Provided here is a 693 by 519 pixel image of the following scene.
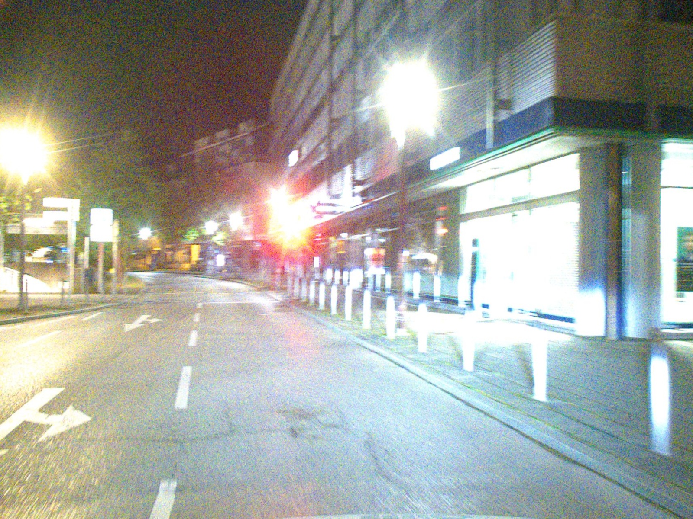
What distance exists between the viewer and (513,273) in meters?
17.0

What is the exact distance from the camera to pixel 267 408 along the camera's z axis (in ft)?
24.6

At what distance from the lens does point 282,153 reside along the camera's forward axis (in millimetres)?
57519

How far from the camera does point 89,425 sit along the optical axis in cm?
686

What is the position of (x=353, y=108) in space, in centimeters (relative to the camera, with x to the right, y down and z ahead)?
(25, -535, 2591)

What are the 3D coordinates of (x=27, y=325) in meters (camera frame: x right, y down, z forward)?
(-7.90, 1.55, 17.78)

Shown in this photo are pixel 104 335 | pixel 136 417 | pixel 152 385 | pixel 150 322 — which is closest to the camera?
pixel 136 417

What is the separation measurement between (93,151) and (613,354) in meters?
35.9

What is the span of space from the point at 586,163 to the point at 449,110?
4.37 m

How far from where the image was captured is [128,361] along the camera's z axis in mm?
10938

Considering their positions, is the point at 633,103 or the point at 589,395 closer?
the point at 589,395

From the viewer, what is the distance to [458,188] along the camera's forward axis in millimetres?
20181

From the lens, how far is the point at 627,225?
12.4 metres

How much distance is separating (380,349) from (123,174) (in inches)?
1142

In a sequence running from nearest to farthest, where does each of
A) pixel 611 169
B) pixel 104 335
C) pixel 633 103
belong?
pixel 633 103, pixel 611 169, pixel 104 335

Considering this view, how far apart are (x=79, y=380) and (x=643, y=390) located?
23.1 ft

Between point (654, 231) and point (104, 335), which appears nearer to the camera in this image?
point (654, 231)

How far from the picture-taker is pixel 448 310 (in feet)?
66.8

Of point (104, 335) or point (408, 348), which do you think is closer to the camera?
point (408, 348)

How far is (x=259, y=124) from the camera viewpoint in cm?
7489

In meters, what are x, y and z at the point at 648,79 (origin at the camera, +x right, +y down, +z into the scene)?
(5.16, -2.93, 11.70)

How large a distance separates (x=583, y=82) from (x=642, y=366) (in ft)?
15.7

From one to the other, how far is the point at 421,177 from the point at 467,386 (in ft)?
35.4
